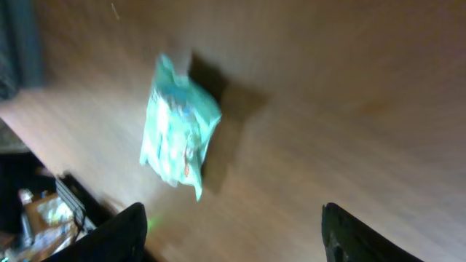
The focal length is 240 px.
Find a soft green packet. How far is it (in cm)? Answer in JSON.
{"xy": [183, 116], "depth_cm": 19.4}
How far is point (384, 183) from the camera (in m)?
0.159
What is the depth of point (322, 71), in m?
0.160
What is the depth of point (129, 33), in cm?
25.2
